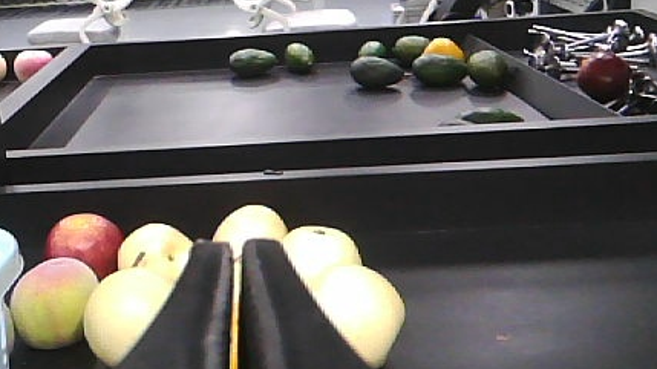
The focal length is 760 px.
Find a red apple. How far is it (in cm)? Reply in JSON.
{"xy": [604, 78], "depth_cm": 117.6}
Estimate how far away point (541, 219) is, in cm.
81.3
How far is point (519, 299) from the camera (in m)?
0.676
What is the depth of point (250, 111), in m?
1.287
